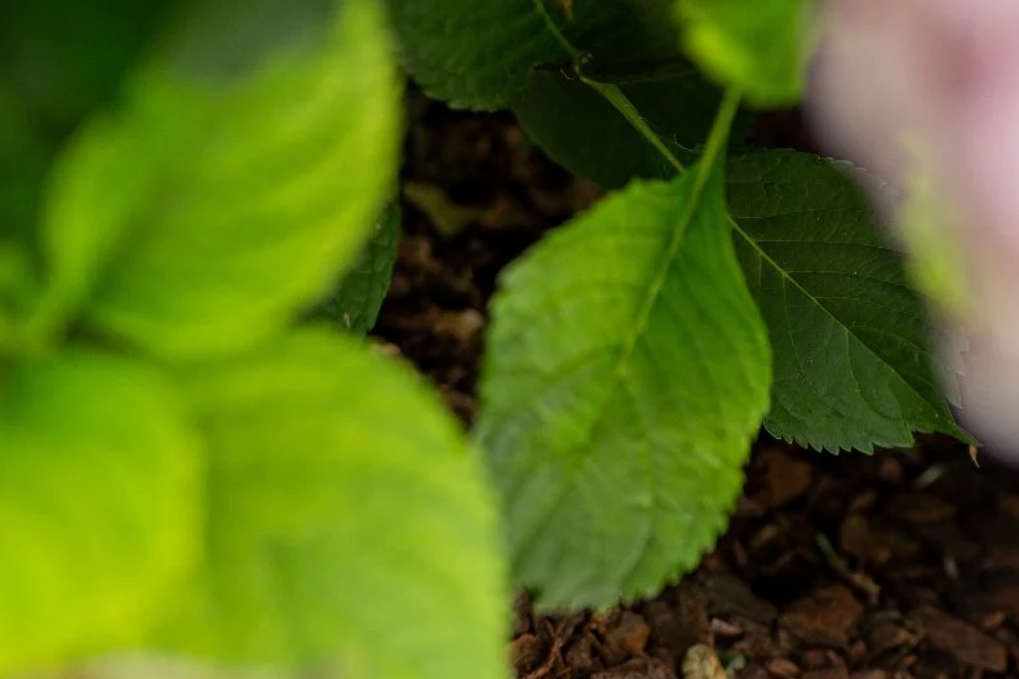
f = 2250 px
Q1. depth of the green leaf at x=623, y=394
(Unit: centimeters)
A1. Close to 44.9 cm.

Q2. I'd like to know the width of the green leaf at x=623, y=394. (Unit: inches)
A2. I'd estimate 2.2 in.

